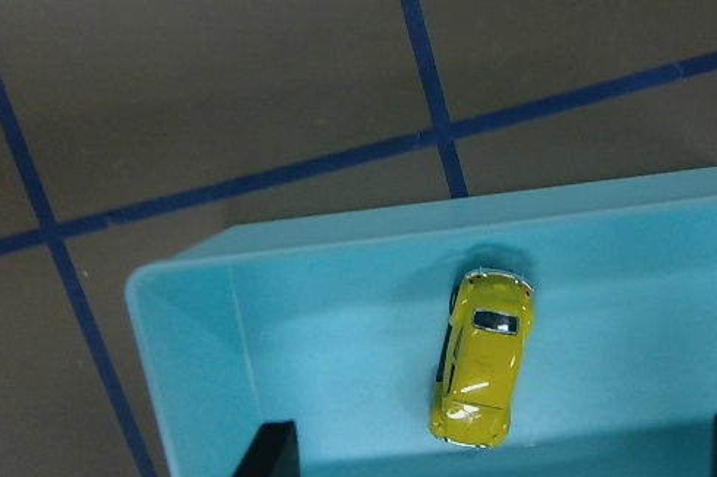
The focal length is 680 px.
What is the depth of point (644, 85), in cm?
36.8
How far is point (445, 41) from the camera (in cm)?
36.4
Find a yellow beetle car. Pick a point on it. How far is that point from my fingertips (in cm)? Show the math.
Where the fingertips would meet: at (502, 436), depth ≈ 16.0 cm
Yellow beetle car: at (492, 300), depth ≈ 36.4 cm
Ahead = object depth − fingertip depth = 36.4 − 16.0 = 20.4 cm
Right of the fingertips ≈ 0.8 cm
Down from the fingertips ≈ 0.3 cm
Total distance = √(ahead² + right² + down²) = √(20.4² + 0.8² + 0.3²) = 20.4 cm
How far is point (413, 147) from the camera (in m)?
0.375
